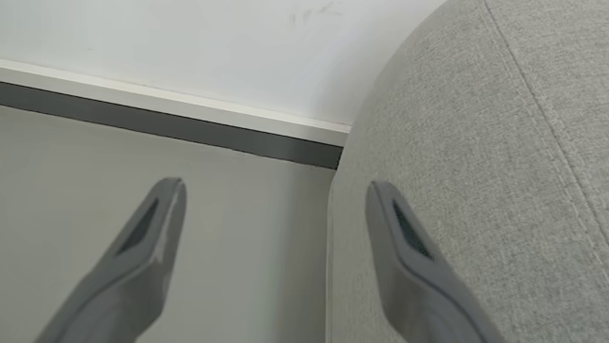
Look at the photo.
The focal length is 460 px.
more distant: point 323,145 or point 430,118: point 323,145
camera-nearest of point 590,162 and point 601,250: point 601,250
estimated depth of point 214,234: 49.3 cm
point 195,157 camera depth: 56.0 cm
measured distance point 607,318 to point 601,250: 2.2 cm
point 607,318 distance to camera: 13.4 cm
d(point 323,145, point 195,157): 16.0 cm
